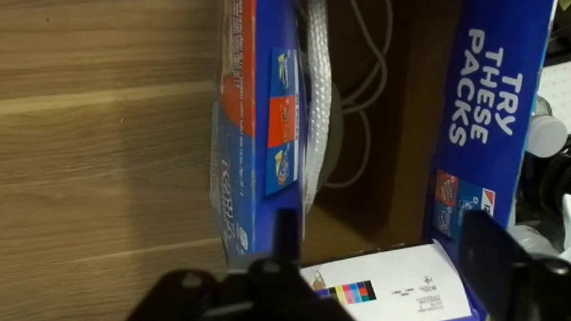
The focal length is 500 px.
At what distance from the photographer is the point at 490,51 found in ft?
1.025

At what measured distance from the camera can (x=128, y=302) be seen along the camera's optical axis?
21.10 inches

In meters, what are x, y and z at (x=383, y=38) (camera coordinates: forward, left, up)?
(0.492, -0.095, 0.119)

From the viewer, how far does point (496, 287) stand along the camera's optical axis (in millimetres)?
140

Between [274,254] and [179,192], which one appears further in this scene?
[179,192]

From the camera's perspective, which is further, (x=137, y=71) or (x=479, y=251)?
(x=137, y=71)

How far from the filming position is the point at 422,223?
1.327 ft

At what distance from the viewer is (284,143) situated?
0.941ft

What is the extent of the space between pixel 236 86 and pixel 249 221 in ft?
0.245

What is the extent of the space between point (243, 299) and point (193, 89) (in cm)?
37.7

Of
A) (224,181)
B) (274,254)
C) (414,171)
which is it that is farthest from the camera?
(414,171)

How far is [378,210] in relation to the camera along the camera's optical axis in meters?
0.499

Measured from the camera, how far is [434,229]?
38.3cm

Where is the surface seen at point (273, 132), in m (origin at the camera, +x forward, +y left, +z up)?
(0.274, 0.007, 0.015)

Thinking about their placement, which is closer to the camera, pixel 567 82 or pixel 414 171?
pixel 414 171

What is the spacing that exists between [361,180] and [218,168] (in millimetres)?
192

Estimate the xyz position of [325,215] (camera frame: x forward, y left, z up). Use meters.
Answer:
(0.508, -0.040, -0.056)

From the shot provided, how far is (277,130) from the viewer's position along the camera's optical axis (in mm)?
277

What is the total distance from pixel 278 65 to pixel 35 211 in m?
0.332

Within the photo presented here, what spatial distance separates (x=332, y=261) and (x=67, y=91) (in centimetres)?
28.0

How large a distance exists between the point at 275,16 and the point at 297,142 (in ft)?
0.256

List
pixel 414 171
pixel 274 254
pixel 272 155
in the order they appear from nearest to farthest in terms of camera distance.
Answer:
pixel 274 254 < pixel 272 155 < pixel 414 171

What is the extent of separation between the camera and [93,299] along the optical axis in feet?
1.727
